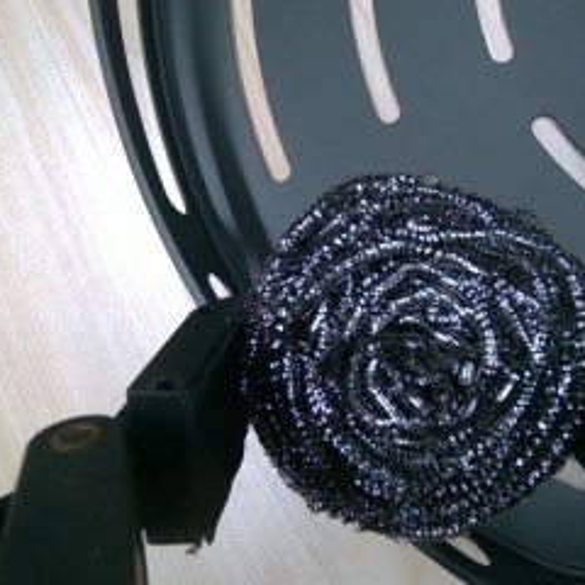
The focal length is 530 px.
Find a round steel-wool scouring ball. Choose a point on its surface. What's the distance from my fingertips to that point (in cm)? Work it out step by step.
Where the fingertips would meet: at (392, 323), depth ≈ 11.2 cm
Round steel-wool scouring ball: at (420, 313), depth ≈ 6.7 cm
Forward = object depth - fingertip depth = 6.7 - 11.2 = -4.5 cm
Right of the fingertips ≈ 0.0 cm
Down from the fingertips ≈ -0.4 cm
Total distance = sqrt(forward^2 + right^2 + down^2) = sqrt((-4.5)^2 + 0.0^2 + (-0.4)^2) = 4.5 cm
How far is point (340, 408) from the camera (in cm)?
6.8
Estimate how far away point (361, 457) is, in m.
0.068
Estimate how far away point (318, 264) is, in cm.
7.2
